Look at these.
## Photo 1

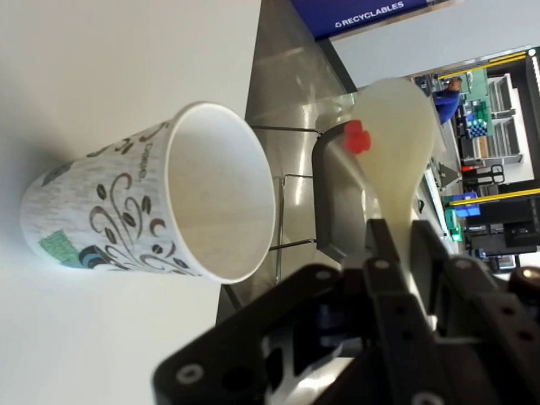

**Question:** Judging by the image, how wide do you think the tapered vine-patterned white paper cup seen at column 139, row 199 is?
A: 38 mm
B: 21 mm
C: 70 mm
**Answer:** C: 70 mm

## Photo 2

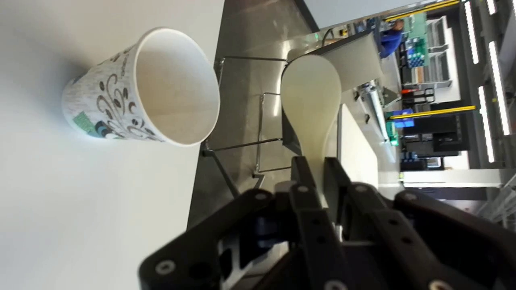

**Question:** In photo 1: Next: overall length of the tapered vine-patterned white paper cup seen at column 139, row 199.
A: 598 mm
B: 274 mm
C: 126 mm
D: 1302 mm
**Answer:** C: 126 mm

